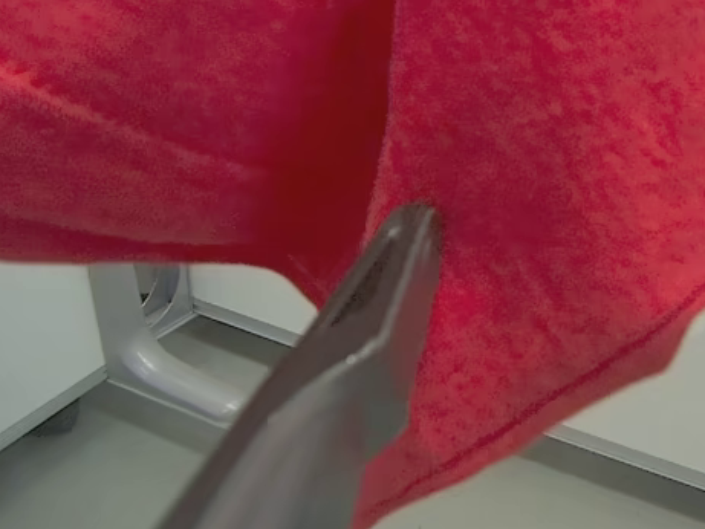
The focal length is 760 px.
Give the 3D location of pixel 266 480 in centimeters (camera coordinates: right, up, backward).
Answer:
(-0.7, -2.0, -7.6)

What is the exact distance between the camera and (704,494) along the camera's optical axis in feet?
2.54

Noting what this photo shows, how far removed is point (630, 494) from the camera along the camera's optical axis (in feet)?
2.57

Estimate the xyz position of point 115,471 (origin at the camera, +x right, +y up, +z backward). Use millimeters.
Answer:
(-224, -201, -858)

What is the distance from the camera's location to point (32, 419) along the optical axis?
80.7 cm

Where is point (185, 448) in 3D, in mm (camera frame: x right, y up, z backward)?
(-163, -187, -876)

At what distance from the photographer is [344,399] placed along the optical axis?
3.30 inches

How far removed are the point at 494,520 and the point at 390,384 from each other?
73.4cm

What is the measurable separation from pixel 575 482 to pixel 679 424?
6.13 inches

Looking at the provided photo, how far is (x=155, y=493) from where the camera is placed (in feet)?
2.72

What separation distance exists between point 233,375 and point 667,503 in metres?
0.51

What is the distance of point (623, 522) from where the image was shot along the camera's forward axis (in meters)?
0.75

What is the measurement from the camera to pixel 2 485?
85.2 cm

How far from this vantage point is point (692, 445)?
2.268ft

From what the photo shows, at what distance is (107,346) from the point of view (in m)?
0.84
